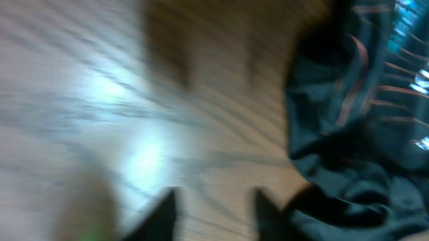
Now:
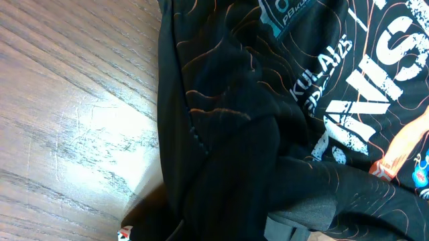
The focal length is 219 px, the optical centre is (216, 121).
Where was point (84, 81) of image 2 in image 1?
[13, 27]
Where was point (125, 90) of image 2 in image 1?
[74, 43]
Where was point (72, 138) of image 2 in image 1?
[14, 103]
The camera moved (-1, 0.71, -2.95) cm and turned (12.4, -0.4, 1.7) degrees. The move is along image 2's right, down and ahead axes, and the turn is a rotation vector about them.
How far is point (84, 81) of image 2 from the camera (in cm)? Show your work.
Same point in image 1: (13, 27)
Lens distortion: small
Without the rotation = (13, 27) rotated by (-12.4, 0.4, -1.7) degrees = (26, 85)
Shift in x = 26 - 84 = -58 px
Pixels from centre = 26 - 216 = -190 px
Depth = (focal length * move right - pixels from centre * move ahead) / shift = (219 * (-1) - (-190) * (-2.95)) / (-58) = (-219 - 560.5) / (-58) = -779.5 / (-58) = 13.4 cm
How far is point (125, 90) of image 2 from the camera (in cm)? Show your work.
Same point in image 1: (74, 43)
Lens distortion: small
Without the rotation = (74, 43) rotated by (-12.4, 0.4, -1.7) degrees = (82, 97)
Shift in x = 82 - 125 = -43 px
Pixels from centre = 82 - 216 = -134 px
Depth = (focal length * move right - pixels from centre * move ahead) / shift = (219 * (-1) - (-134) * (-2.95)) / (-43) = (-219 - 395.3) / (-43) = -614.3 / (-43) = 14.3 cm
